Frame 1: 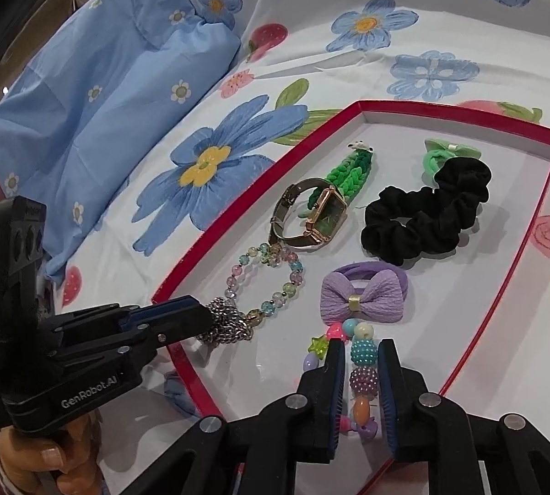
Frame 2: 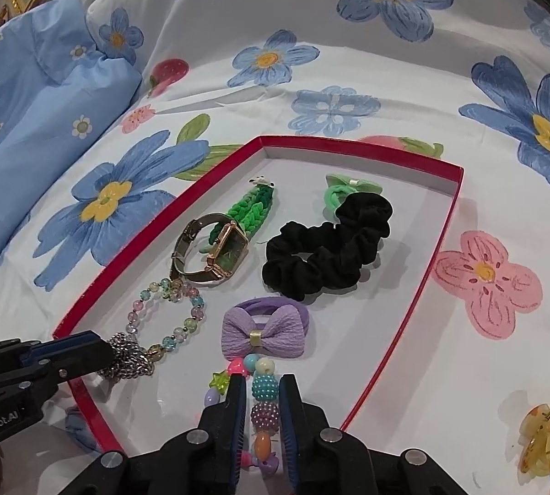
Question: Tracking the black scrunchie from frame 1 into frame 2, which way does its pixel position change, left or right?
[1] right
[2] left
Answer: 2

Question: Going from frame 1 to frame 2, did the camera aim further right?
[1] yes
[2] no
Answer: 1

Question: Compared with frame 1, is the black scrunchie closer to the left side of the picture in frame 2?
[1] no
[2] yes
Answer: 2

